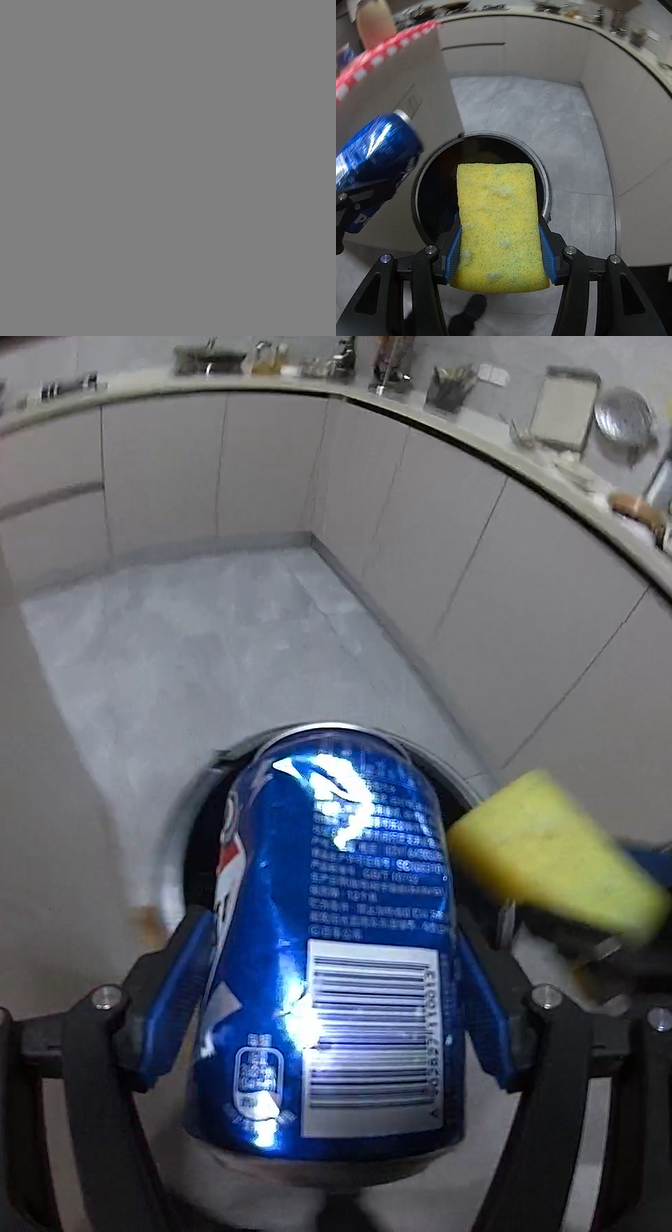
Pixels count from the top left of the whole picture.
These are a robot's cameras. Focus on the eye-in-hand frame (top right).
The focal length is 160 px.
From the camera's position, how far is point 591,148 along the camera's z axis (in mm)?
1127

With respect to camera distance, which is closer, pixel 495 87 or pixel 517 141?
pixel 517 141

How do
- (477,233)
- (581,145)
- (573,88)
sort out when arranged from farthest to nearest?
(573,88) > (581,145) > (477,233)

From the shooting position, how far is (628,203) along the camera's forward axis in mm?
718

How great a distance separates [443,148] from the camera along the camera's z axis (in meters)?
0.298

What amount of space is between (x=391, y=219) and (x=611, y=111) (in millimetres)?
1394

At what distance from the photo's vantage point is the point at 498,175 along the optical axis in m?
0.125

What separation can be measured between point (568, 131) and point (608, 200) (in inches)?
24.77

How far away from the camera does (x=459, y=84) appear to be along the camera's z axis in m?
1.564

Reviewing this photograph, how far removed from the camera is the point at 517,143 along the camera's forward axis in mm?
294

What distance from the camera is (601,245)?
77.6cm

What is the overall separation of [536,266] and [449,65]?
202.9 centimetres

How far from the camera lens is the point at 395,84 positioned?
0.973ft

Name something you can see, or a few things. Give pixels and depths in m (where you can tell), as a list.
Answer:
- sponge (497,219): 0.103 m
- table (369,62)
- bin (546,186): 0.254 m

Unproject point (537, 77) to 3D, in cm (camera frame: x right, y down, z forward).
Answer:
(38.6, -102.4, 157.4)

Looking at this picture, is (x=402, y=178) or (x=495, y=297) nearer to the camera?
(x=402, y=178)

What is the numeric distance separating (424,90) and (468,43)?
4.369 ft

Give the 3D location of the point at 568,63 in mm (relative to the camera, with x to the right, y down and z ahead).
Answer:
(682, -1117, 1310)
